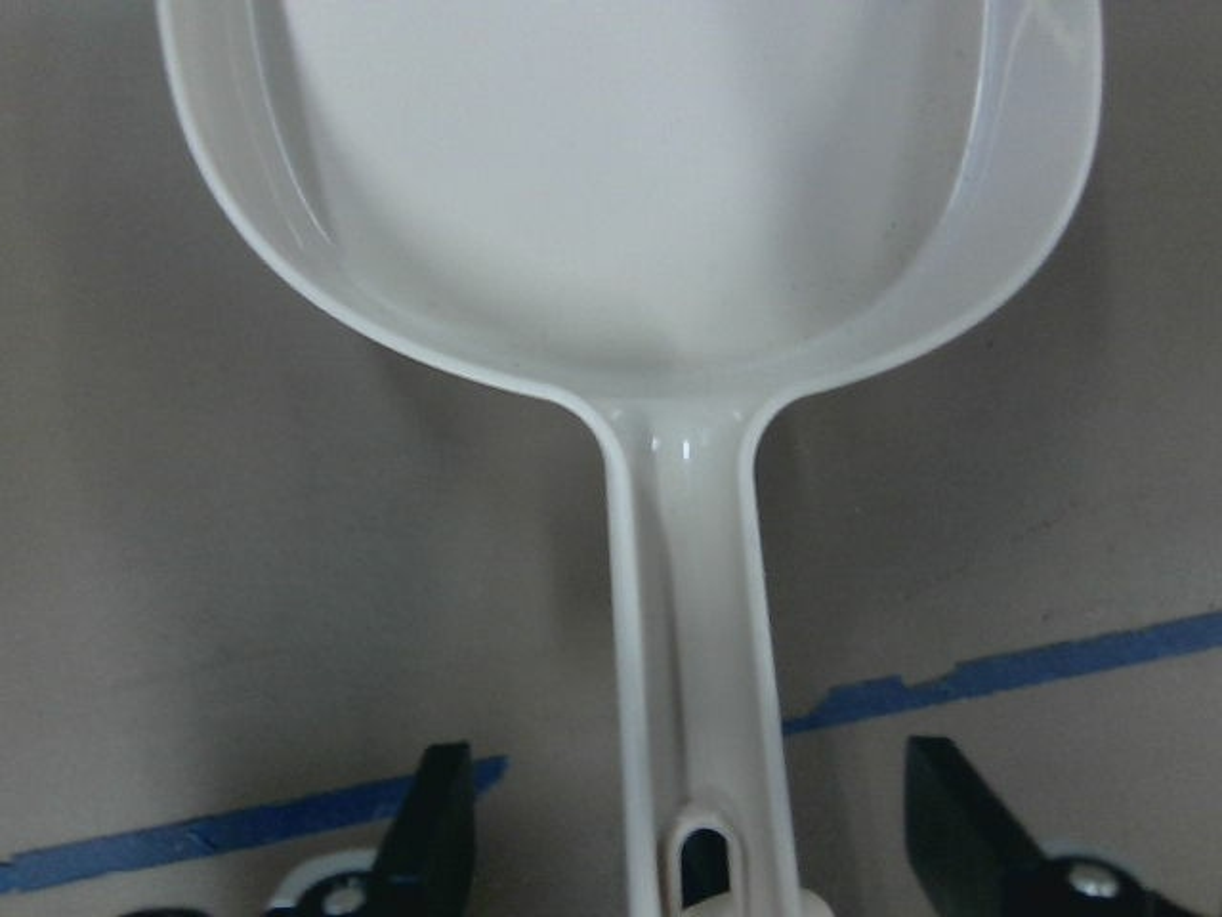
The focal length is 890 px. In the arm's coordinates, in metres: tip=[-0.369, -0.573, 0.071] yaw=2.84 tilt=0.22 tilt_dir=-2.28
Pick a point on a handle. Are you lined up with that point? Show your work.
Handle: at (701, 753)
Spot straight below the gripper: (681, 774)
Error right in the image: about 0.004 m
Error up in the image: about 0.003 m
Image right, in the arm's axes = (cos(yaw), sin(yaw)) = (cos(2.84), sin(2.84)) = (-0.955, 0.297)
Image up, in the arm's axes = (-sin(yaw), cos(yaw)) = (-0.297, -0.955)
Move = error right * image right + error up * image up = 0.004 * (-0.955, 0.297) + 0.003 * (-0.297, -0.955) = (-0.005, -0.002) m
New position = tip + move = (-0.369, -0.573) + (-0.005, -0.002) = (-0.374, -0.575) m
Distance to move = sqrt((-0.005)^2 + (-0.002)^2) = 0.005 m
Lined up (within 0.02 m)? 0.005 < 0.02, so yes
